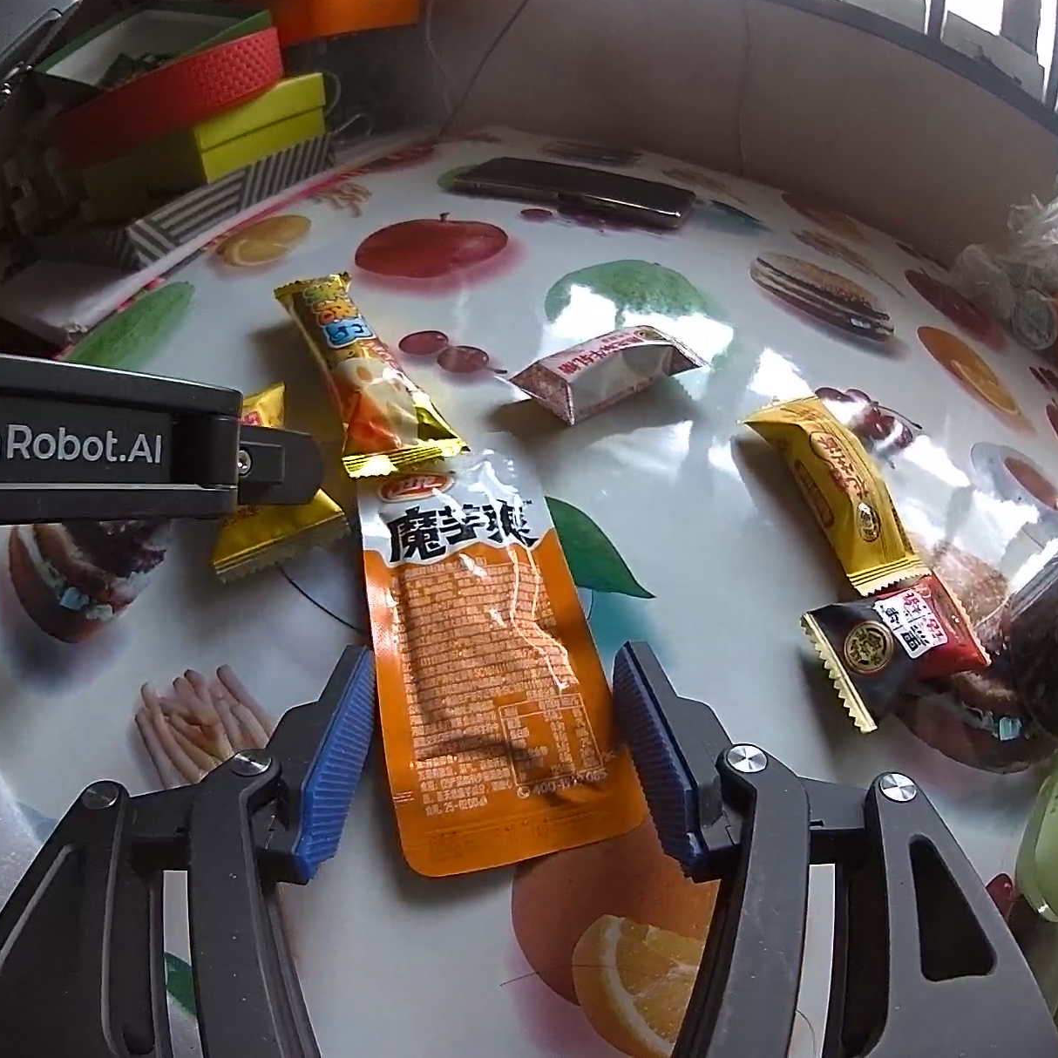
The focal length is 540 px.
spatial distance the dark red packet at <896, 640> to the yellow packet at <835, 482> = 5 cm
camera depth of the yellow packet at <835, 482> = 14 cm
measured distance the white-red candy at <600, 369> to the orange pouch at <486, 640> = 10 cm
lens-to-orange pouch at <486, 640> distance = 12 cm
